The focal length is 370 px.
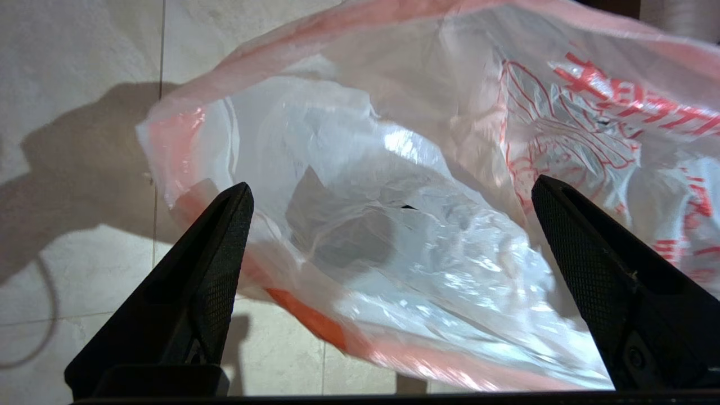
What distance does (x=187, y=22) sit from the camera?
1.874 feet

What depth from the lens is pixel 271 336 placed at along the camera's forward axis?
2.146 ft

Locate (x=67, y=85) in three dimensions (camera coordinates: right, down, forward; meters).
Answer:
(-0.395, -0.162, 0.490)

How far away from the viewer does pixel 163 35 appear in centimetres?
55.3

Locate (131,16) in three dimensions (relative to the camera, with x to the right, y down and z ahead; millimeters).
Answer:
(-333, -276, 530)

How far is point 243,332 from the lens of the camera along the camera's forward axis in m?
0.626

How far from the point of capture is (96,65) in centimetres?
50.7

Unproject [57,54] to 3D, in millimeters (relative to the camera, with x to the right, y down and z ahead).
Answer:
(-402, -201, 483)

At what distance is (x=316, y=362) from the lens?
708mm

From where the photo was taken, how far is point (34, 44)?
471 mm

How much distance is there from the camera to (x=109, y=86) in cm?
51.7

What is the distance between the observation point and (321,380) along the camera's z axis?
2.341 ft
